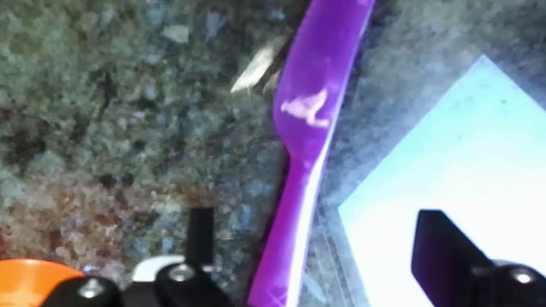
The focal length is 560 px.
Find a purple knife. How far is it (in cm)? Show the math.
Pixel: (310, 129)
Edges: (272, 106), (336, 123)
Apparent size = √((336 - 272)² + (123 - 106)²) = 66 px
True size ≈ 2.2 cm
Depth = focal length · true size / apparent size = 560 · 2.2 / 66 = 18.7 cm
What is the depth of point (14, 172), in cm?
20.7
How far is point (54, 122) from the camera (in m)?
0.196
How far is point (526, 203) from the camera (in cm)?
22.7
